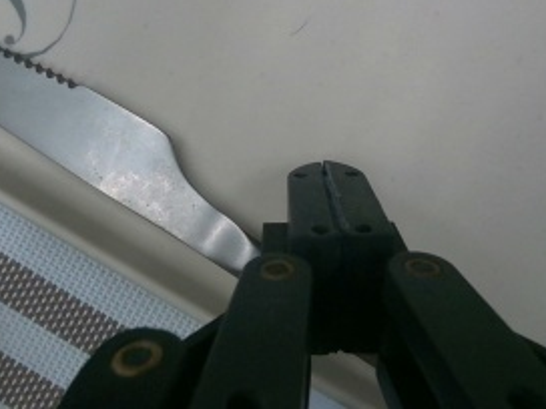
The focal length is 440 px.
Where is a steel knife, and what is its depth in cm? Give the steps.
Position in the image: (103, 153)
Edges: (44, 154), (85, 89)
Size in the image = √((85 - 44)² + (154 - 89)²) = 77 px
True size ≈ 2.0 cm
Depth = focal length × true size / size in the image = 440 × 2.0 / 77 = 11.4 cm
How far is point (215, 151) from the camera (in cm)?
11.4
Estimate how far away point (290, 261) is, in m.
0.073
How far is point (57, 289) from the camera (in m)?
0.116
